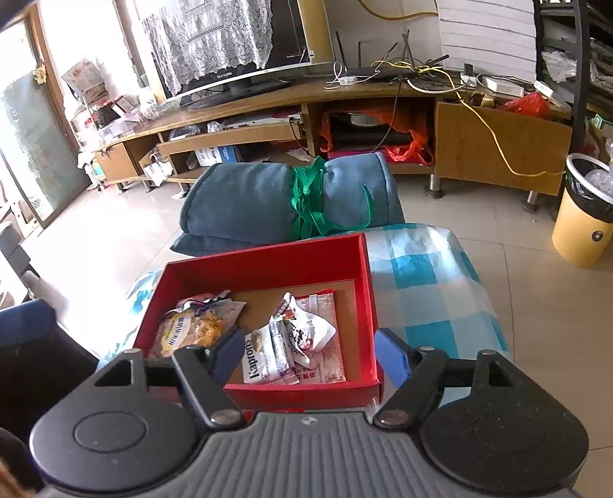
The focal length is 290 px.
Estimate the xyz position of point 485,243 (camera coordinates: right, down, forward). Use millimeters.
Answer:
(511, -66, 710)

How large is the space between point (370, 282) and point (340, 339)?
79 millimetres

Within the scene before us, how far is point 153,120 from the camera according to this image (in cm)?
115.1

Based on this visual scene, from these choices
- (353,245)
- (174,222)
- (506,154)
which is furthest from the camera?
(174,222)

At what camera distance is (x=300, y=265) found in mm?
358

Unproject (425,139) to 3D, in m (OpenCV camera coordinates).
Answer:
(0.355, -0.388, 0.760)

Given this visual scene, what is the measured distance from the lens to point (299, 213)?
411 mm

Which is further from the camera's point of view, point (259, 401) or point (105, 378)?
point (259, 401)

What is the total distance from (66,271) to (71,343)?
115.5 centimetres

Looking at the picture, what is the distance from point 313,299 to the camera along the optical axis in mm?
342

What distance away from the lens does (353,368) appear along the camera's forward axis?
28.0 centimetres

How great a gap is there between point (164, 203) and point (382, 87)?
111.4 centimetres

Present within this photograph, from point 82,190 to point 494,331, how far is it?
3004 mm

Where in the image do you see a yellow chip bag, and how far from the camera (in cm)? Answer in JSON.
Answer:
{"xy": [195, 325], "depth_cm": 30.7}

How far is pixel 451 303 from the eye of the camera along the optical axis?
308mm

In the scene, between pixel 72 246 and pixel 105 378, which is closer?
pixel 105 378

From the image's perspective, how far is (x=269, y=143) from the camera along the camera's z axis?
1.07 meters

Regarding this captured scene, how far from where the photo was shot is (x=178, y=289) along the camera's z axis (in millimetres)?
381
